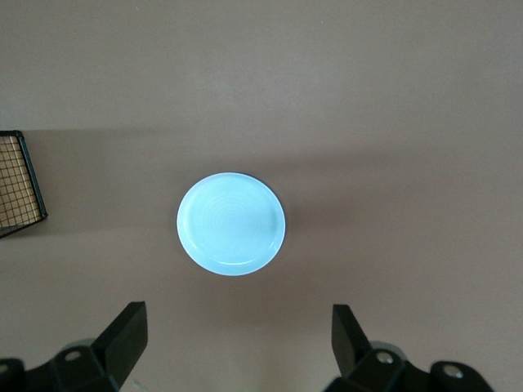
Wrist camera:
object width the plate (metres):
0.187
